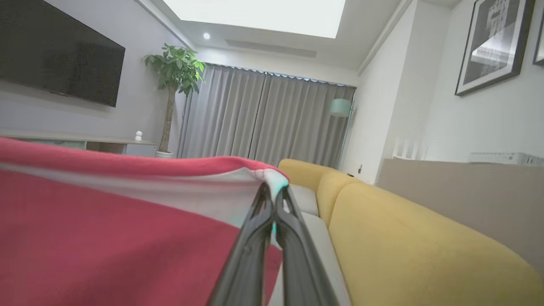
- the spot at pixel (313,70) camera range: 3.6 metres.
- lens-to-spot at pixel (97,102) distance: 2.3 metres.
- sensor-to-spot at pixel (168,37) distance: 3.2 metres.
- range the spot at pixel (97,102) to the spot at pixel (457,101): 3.3 metres.
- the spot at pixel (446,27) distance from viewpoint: 1.5 metres.
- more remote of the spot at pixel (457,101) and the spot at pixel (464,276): The spot at pixel (457,101).
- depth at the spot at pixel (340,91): 3.6 metres.
